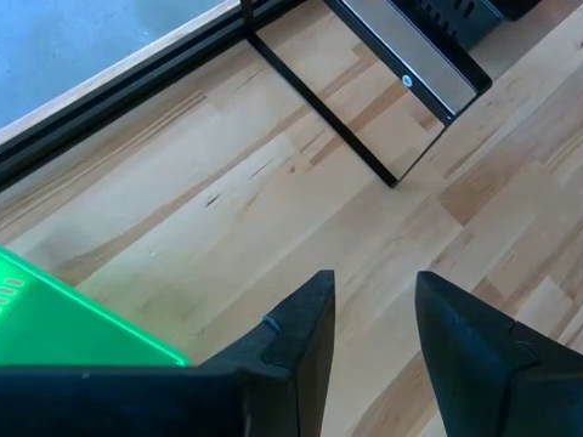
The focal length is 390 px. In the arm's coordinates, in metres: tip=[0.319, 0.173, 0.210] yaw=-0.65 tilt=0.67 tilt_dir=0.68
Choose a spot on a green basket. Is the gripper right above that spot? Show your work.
Green basket: pixel (29, 323)
Going straight down, the gripper lands at: (309, 326)
Offset right in the image ≈ -0.203 m
Offset up in the image ≈ 0.000 m
Image right, in the arm's axes = (cos(yaw), sin(yaw)) = (cos(-0.65), sin(-0.65)) = (0.796, -0.605)
Image up, in the arm's axes = (-sin(yaw), cos(yaw)) = (0.605, 0.796)
Move = offset right × image right + offset up × image up = -0.203 × (0.796, -0.605) + 0.000 × (0.605, 0.796) = (-0.162, 0.123) m
New position = tip + move = (0.319, 0.173) + (-0.162, 0.123) = (0.157, 0.296) m
Distance to move = √((-0.162)² + 0.123²) = 0.203 m
Lined up (within 0.02 m)? 0.203 ≥ 0.02, so no
